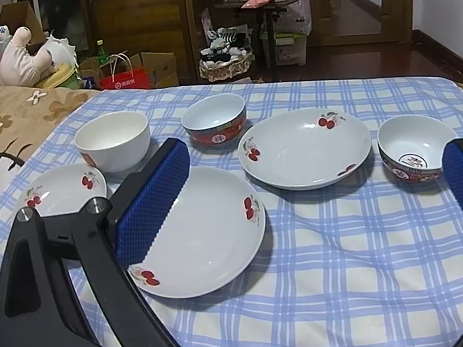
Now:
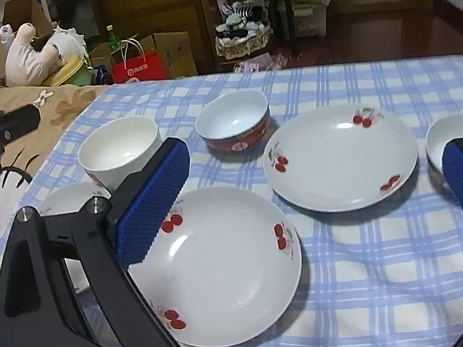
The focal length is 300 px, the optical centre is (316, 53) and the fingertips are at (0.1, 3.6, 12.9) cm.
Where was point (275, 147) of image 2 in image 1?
[249, 140]
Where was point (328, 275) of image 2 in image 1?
[288, 241]
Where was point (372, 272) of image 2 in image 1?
[328, 241]
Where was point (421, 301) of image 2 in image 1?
[371, 266]
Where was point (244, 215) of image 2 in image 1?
[218, 191]
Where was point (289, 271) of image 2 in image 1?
[253, 235]
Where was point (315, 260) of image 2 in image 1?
[277, 229]
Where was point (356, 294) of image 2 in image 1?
[312, 257]
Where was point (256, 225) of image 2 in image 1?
[228, 198]
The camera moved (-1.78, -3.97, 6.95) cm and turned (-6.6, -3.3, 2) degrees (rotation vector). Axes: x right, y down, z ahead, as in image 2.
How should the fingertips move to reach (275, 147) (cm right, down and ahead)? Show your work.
In image 1: (249, 140)
Lens distortion: small
Without the rotation = (249, 140) rotated by (6.6, 3.3, -2) degrees = (271, 105)
Disparity in y = 105 - 147 = -42 px
Pixels from centre = 105 - 53 = 52 px
Depth = (focal length * move down - pixels from centre * move ahead) / disparity = (300 * (-3.97) - 52 * 6.95) / (-42) = (-1191 - 361.4) / (-42) = -1552.4 / (-42) = 37.0 cm
Right of the camera ~ -5.3 cm
Down from the camera ~ 12.0 cm
Offset = (right, down, depth) - fingertips = (-5.3, 12.0, 37.0) - (0.1, 3.6, 12.9) = (-5.4, 8.4, 24.1) cm
Between the fingers? no
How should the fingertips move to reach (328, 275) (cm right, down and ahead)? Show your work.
In image 1: (288, 241)
Lens distortion: too large to triangulate
Depth ~ 22.0 cm
Right of the camera ~ 1.1 cm
Down from the camera ~ 20.3 cm
Offset = (right, down, depth) - fingertips = (1.1, 20.3, 22.0) - (0.1, 3.6, 12.9) = (1.0, 16.7, 9.1) cm
Between the fingers? no
